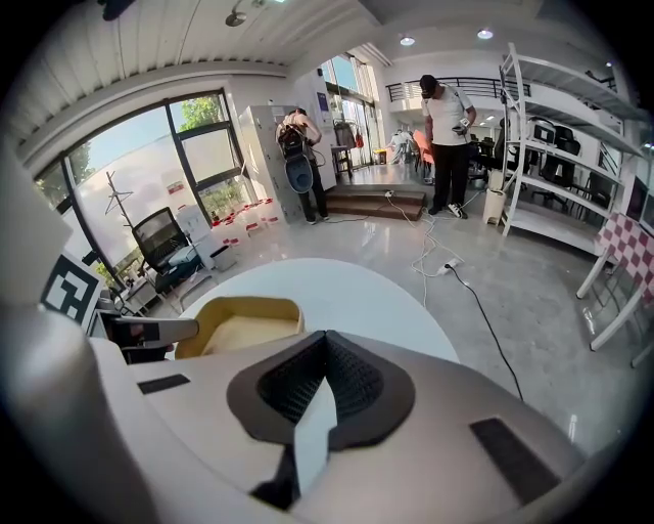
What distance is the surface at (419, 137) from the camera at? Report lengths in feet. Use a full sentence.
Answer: Relative to the camera, the surface at (419, 137) sits at a depth of 7 ft.
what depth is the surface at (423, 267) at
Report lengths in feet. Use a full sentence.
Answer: From the viewpoint of this photo, the surface at (423, 267) is 4 ft away.
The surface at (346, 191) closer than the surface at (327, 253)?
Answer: no
